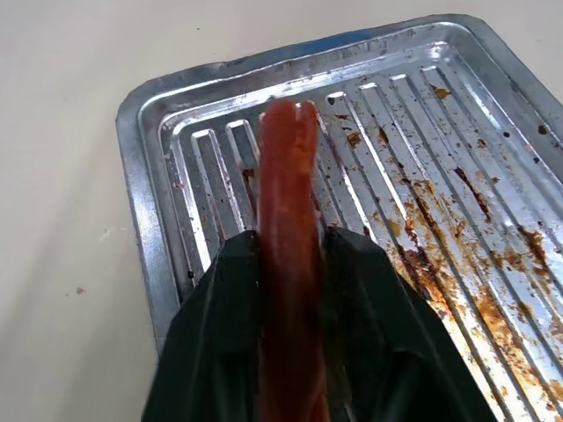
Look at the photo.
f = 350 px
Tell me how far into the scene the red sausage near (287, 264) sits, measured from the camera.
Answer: Approx. 86mm
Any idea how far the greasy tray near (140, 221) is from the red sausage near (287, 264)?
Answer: Approx. 46mm
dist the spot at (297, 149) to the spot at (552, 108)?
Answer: Approx. 88mm
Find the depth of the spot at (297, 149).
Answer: Approx. 98mm
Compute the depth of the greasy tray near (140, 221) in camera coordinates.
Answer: Approx. 101mm
